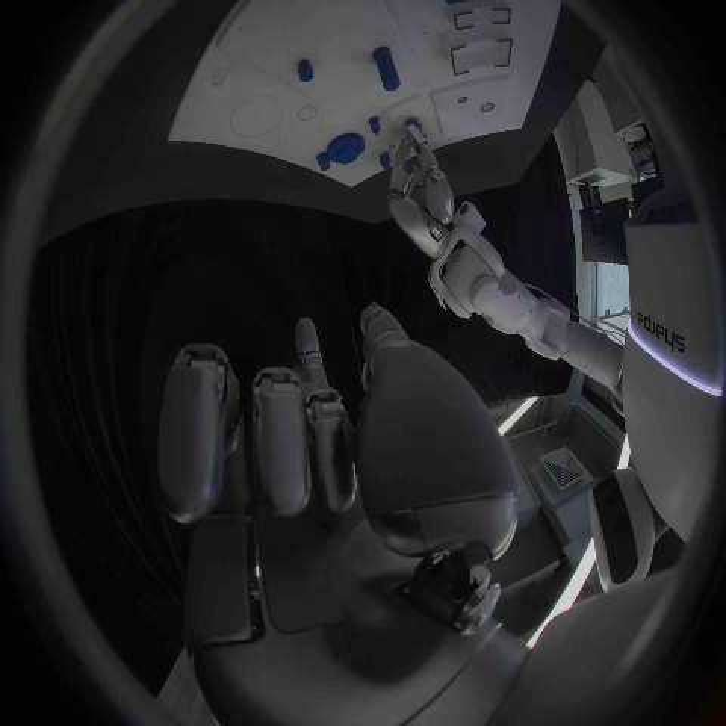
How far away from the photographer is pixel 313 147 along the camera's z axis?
243 mm

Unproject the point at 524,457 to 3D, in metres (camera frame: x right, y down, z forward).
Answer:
(2.156, 1.000, 2.016)

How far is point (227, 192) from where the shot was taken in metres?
0.265

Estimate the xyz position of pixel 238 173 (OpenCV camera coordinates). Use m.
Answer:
(-0.189, -0.238, 0.233)

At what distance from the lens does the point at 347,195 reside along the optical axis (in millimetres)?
465

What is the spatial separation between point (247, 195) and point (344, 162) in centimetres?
19.0

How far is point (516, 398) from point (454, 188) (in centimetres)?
124.2

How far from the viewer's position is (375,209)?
63.0 cm

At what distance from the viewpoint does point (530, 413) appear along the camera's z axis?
214.6 centimetres

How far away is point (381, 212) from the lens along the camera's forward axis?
2.246 ft

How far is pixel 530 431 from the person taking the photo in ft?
7.388

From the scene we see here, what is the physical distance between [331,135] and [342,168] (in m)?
0.108

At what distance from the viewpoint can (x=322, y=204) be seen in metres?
0.480

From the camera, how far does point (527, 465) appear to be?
1.939 m

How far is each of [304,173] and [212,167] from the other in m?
0.171

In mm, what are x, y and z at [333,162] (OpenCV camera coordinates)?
(-46, -290, 300)

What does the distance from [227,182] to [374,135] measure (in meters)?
0.247
